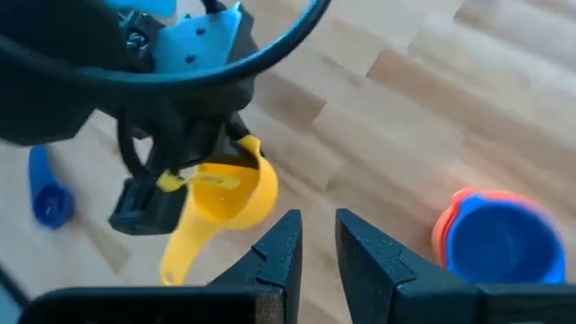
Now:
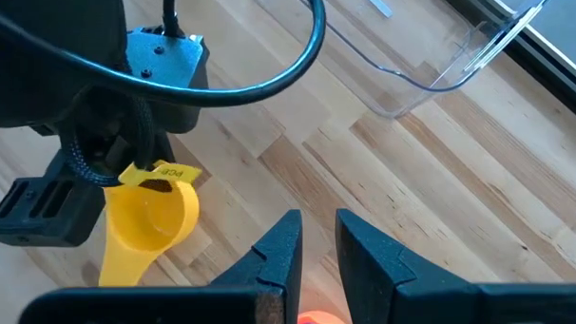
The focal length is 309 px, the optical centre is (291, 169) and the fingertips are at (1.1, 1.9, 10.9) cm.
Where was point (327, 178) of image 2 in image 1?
[442, 74]
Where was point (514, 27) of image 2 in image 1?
out of view
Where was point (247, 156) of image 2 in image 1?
[356, 77]
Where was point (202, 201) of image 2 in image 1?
[324, 130]
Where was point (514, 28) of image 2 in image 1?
out of view
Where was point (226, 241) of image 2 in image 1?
[357, 159]
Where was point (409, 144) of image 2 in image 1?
[525, 17]
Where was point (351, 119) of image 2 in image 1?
[452, 10]
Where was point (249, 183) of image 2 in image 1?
[365, 101]
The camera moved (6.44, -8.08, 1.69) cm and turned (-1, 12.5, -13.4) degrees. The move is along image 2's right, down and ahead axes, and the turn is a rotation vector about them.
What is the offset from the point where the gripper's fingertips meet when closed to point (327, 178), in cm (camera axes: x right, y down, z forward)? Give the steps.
In image 1: (442, 74)
Lens distortion: small
With the camera's turn undone = (442, 74) rotated by (1, -12.5, 13.4) degrees = (383, 103)
Disparity in y = 103 - 178 = -75 px
Pixels from centre = 103 - 169 = -66 px
Depth = (focal length * move down - pixels from centre * move ahead) / disparity = (309 * (-8.08) - (-66) * 1.69) / (-75) = (-2496.72 - (-111.54)) / (-75) = -2385.18 / (-75) = 31.8 cm
Right of the camera = (x - centre x) * depth / focal length = (327 - 291) * 31.8 / 309 = 3.7 cm
Down from the camera = (y - centre y) * depth / focal length = (178 - 169) * 31.8 / 309 = 0.9 cm
Offset = (right, down, depth) - fingertips = (3.7, 0.9, 31.8) - (1.1, 1.9, 10.9) = (2.6, -1.0, 20.9) cm
Between the fingers? no
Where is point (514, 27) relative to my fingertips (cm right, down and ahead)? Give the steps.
In image 1: out of view, so can't triangulate
Estimated depth: about 23.3 cm
Right of the camera: about 17.0 cm
Down from the camera: about -10.9 cm
Offset = (right, down, depth) - fingertips = (17.0, -10.9, 23.3) - (1.1, 1.9, 10.9) = (15.9, -12.8, 12.4) cm
Between the fingers? no
